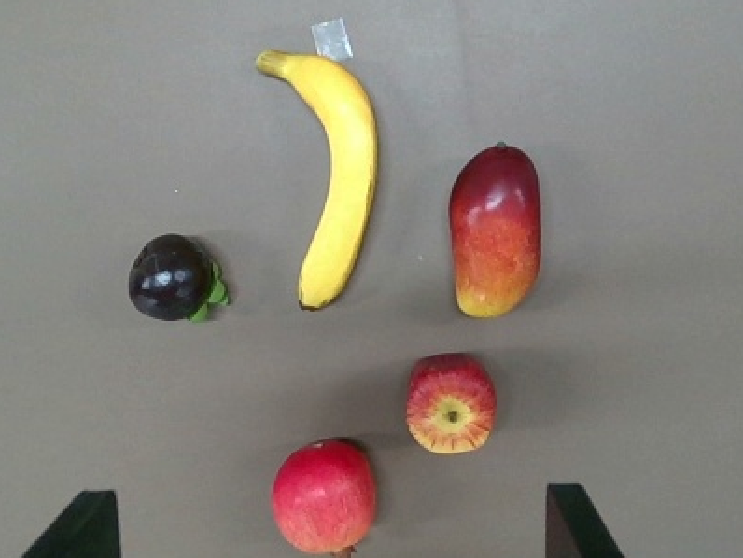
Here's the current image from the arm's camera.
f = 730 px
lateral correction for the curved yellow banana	27 mm to the left
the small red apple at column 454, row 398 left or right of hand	right
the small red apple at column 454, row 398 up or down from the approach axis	down
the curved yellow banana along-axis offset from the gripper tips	351 mm
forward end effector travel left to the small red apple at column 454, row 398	324 mm
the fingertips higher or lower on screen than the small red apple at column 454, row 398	lower
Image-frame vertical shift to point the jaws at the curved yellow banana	up
